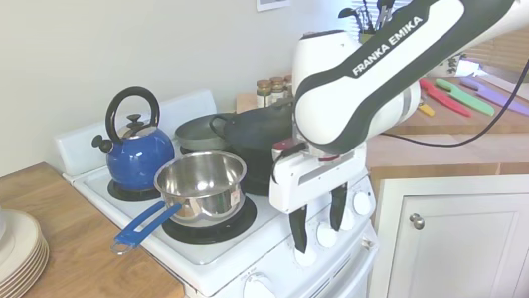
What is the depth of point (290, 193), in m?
0.572
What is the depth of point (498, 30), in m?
0.341
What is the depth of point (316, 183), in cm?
60.4
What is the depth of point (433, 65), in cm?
36.3
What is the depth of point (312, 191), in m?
0.602
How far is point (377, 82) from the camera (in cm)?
39.4
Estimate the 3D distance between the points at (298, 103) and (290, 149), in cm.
12.7
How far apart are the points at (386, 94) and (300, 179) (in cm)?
22.6
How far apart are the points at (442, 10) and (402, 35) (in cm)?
3.8
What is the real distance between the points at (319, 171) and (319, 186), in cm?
2.4
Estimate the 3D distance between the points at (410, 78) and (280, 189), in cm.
25.7
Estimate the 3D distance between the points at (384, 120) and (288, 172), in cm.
15.9
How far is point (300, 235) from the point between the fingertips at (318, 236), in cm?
6.1
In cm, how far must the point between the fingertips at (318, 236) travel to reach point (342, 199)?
7.6
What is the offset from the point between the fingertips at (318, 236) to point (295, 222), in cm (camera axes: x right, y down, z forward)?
-4.9, -3.6, -4.8
